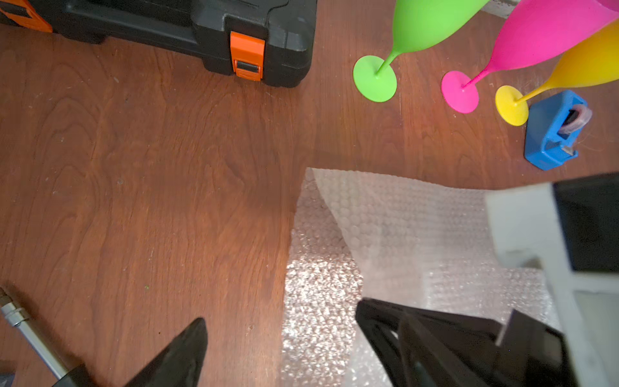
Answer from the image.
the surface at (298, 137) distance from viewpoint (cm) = 29
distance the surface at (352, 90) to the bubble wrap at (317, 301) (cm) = 28
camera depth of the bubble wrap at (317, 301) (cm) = 26
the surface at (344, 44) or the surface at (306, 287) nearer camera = surface at (306, 287)
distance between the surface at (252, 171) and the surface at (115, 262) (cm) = 17
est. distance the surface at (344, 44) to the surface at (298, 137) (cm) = 17
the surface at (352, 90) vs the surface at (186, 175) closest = surface at (186, 175)
